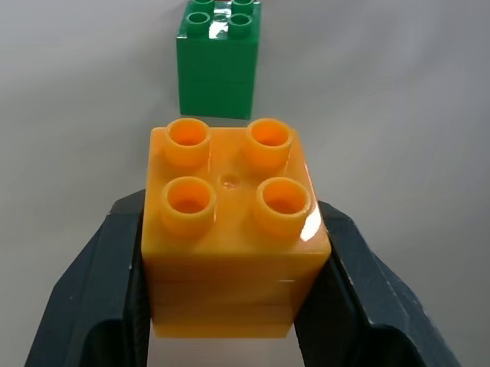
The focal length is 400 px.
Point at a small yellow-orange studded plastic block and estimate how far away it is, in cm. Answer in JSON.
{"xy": [235, 244], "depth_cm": 6.7}
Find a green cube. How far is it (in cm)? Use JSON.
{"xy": [217, 37], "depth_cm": 14.8}
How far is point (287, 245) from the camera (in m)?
0.066
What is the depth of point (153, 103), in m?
0.177
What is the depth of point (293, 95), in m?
0.173
